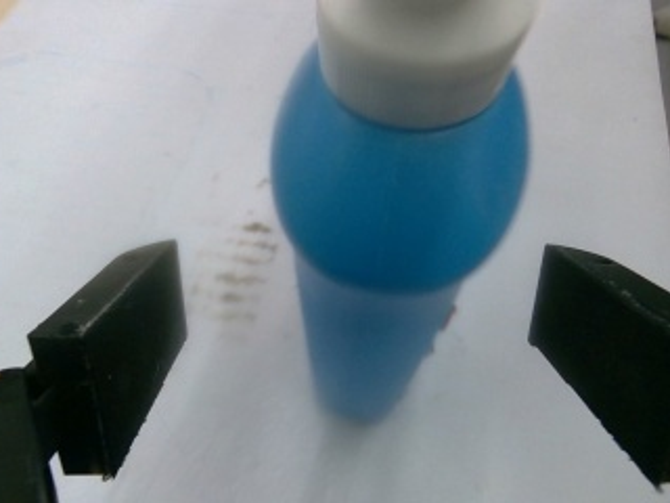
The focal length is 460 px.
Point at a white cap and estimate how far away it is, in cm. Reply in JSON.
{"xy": [417, 55], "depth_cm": 6.3}
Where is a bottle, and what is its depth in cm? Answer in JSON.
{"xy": [398, 141], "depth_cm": 7.6}
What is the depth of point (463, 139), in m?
0.08
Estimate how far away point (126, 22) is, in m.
0.36
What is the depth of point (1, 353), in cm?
24.0
